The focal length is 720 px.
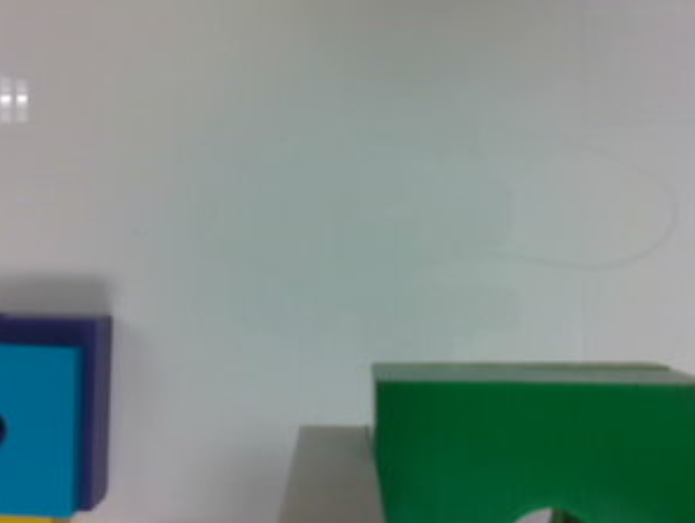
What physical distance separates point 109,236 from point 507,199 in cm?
17.1

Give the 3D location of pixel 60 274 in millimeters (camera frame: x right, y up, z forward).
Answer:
(-123, -6, 312)

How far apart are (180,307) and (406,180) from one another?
0.365 feet

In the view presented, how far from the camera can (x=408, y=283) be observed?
0.310 metres

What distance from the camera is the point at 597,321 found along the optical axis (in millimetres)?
309

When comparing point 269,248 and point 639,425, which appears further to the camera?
point 269,248

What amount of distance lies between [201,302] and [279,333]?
0.118 ft

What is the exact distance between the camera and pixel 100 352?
0.300m

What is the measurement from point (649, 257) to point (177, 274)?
201mm

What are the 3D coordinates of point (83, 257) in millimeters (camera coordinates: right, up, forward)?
(-113, 2, 312)

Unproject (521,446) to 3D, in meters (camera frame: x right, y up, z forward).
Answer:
(0.025, -0.027, 0.106)

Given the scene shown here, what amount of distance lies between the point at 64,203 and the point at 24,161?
0.081 feet

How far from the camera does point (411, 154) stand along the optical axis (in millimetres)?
308

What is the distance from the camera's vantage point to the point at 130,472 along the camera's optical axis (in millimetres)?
314

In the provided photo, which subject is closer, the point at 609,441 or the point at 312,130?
the point at 609,441

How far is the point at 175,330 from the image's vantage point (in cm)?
31.2

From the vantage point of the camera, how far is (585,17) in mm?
306

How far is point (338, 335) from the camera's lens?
0.311m

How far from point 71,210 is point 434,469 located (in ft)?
0.817

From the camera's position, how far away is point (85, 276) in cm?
31.2

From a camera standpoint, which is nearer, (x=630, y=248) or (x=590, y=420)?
(x=590, y=420)
